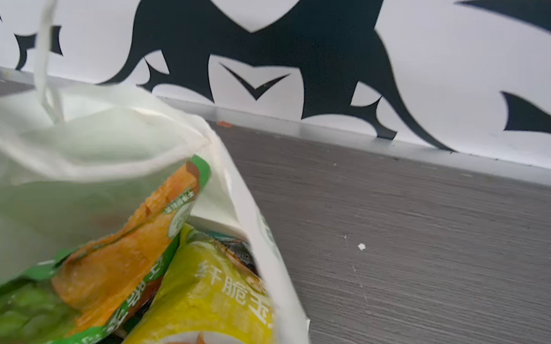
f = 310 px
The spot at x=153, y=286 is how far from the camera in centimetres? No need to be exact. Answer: Seen from the camera, the spot at x=153, y=286 lies at a depth of 17cm.
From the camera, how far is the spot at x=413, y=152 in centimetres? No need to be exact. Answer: The distance from the camera to the spot at x=413, y=152 is 41cm.
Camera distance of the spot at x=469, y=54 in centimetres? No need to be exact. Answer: The depth of the spot at x=469, y=54 is 31cm.
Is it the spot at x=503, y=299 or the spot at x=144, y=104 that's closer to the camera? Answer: Measured from the camera, the closer of the spot at x=503, y=299 and the spot at x=144, y=104 is the spot at x=144, y=104.
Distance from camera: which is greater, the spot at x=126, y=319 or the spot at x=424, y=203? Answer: Between the spot at x=126, y=319 and the spot at x=424, y=203, the one lying at greater depth is the spot at x=424, y=203.
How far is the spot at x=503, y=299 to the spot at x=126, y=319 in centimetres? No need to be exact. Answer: Taking depth into account, the spot at x=503, y=299 and the spot at x=126, y=319 are 36cm apart.
